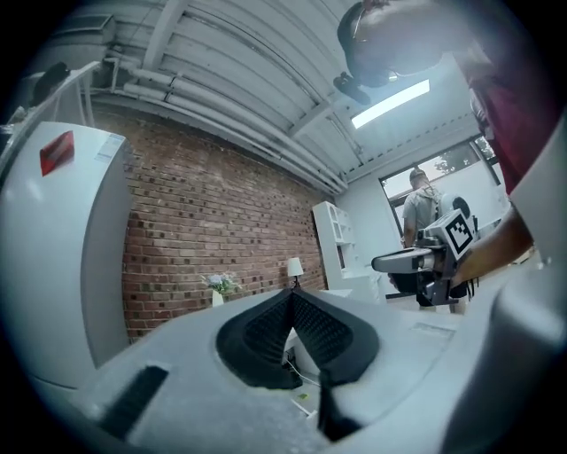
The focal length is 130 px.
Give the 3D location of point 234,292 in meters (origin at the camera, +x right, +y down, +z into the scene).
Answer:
(-0.414, 0.533, 0.974)

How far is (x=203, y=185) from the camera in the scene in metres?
1.043

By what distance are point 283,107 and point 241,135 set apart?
0.677 metres

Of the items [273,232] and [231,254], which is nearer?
[231,254]

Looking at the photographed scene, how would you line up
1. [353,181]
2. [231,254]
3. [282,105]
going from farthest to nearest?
[353,181] → [282,105] → [231,254]

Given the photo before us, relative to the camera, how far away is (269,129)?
130.6cm

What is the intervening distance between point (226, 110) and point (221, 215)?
4.118 ft

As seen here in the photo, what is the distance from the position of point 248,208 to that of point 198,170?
1.981 ft

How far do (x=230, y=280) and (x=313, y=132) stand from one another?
2201 millimetres

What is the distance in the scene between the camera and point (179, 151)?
36.80 inches

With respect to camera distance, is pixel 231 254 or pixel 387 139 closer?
pixel 231 254

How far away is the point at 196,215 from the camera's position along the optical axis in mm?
943

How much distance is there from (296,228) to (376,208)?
1901mm

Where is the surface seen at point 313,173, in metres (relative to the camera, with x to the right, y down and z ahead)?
(0.504, -0.971, 2.343)

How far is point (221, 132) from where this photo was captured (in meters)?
1.277

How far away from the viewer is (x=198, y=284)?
2.650ft

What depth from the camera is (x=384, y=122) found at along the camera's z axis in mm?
1571

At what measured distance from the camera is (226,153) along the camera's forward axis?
131.2 centimetres

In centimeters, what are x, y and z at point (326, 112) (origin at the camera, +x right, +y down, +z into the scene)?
(50.5, -141.6, 132.8)

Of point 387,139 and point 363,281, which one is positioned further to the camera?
point 387,139

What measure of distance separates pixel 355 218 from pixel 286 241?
75.55 inches

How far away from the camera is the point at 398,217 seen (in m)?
2.283

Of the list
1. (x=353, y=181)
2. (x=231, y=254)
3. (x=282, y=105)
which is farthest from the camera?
(x=353, y=181)
